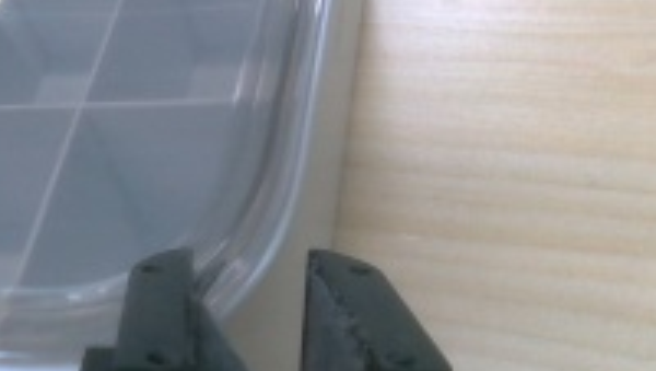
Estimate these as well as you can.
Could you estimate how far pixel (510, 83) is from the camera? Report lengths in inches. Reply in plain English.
From the lens, pixel (510, 83) is about 9.6 inches away.
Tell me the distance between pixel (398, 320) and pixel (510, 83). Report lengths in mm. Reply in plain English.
distance from pixel (398, 320) to pixel (510, 83) is roughly 175 millimetres
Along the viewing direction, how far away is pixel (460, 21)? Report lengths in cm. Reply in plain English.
Pixel (460, 21) sits 26.5 centimetres from the camera.
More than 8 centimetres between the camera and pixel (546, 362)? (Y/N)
Y.
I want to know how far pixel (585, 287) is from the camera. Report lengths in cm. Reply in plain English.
Measured from the camera, pixel (585, 287) is 20.0 centimetres away.
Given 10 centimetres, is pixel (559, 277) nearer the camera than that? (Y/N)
N.
